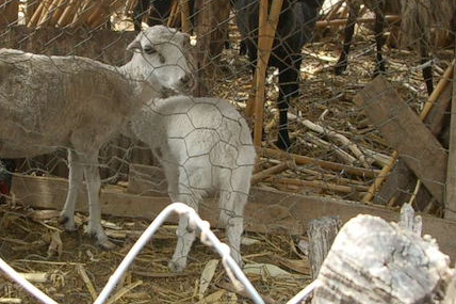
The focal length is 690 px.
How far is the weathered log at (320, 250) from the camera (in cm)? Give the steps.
Opposite edges: (338, 218), (311, 275)
Real size ≈ 17.1 cm
Size in pixels = √((338 − 311)² + (275 − 218)²) = 63 px
Distance = focal length × real size ÷ size in pixels = 690 × 17.1 ÷ 63 = 187.3 cm
